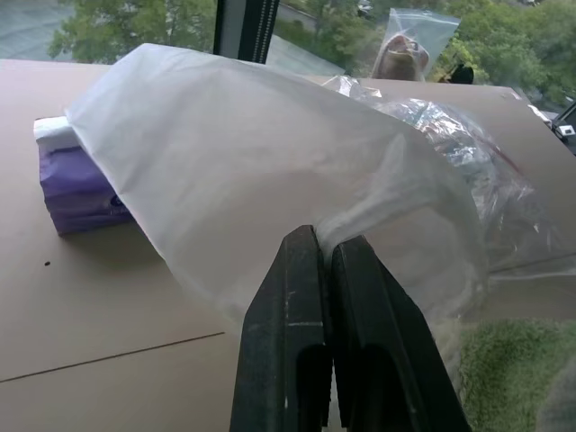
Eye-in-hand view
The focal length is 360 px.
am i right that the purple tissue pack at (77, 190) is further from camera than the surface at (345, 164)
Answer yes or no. Yes.
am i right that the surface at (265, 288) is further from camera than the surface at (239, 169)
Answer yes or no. No.
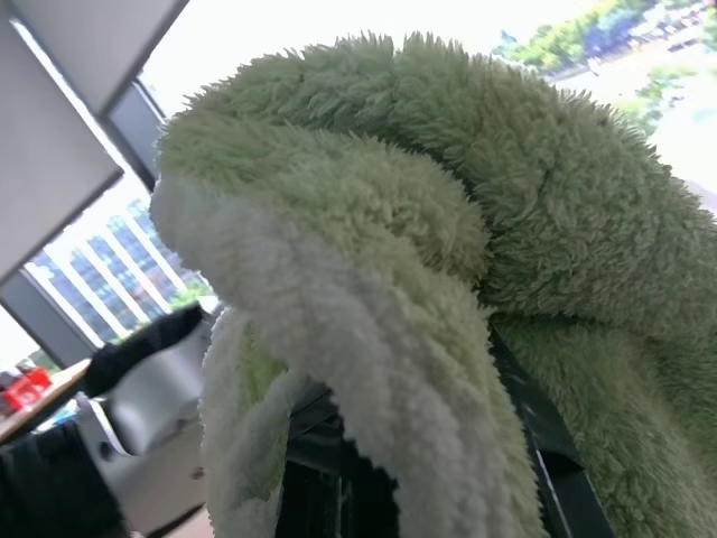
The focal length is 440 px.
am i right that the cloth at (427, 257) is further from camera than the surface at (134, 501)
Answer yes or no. No.
